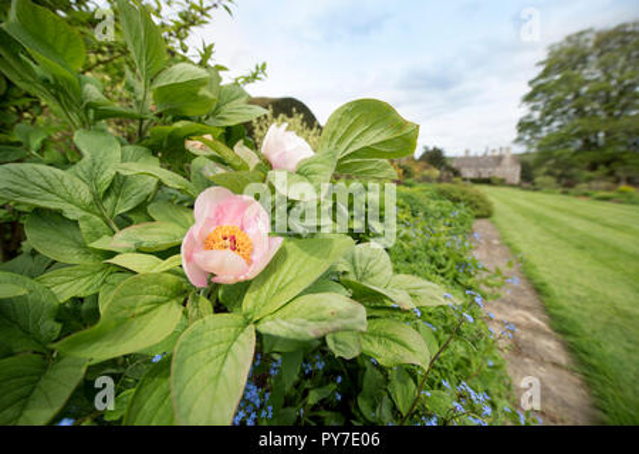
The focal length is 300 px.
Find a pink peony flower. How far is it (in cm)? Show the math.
Pixel: (227, 239)
Opposite edges: (200, 285), (250, 197)
Size in pixels = sqrt((250 - 200)^2 + (285 - 197)^2) = 101 px
Physical size: about 10.4 cm
Depth = focal length * physical size / size in pixels = 300 * 10.4 / 101 = 30.9 cm
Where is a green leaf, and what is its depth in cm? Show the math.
Pixel: (131, 318)
Opposite edges: (70, 355), (183, 284)
Size in pixels = sqrt((183 - 70)^2 + (355 - 284)^2) = 133 px
Physical size: about 12.5 cm
Depth = focal length * physical size / size in pixels = 300 * 12.5 / 133 = 28.2 cm
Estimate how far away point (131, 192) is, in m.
0.363
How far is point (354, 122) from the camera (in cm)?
33.4
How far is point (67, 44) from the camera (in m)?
0.358
